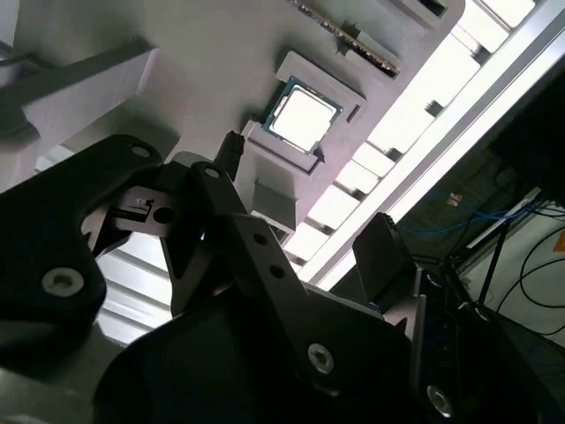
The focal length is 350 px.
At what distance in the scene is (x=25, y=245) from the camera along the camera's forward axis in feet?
0.203

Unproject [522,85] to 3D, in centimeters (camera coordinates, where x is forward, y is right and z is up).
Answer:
(22.2, 15.5, 8.0)

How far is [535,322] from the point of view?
4.562 feet

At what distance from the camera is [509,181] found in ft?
3.904

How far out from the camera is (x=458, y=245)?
4.361 feet

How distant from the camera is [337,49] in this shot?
0.206 meters

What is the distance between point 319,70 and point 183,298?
0.155 metres

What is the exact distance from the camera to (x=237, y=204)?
0.104 m

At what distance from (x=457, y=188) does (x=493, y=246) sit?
0.224m

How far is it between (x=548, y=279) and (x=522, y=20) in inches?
54.70

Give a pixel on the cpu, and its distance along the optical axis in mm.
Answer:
[303, 118], 216 mm

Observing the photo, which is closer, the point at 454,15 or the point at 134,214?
the point at 134,214

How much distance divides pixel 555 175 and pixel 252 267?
3.727 ft

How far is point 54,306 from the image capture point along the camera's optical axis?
0.182 ft

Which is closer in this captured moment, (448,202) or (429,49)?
(429,49)

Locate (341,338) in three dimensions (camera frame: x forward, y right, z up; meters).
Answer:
(0.074, 0.013, -0.027)

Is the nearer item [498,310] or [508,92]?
[508,92]

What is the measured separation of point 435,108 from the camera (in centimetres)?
23.1
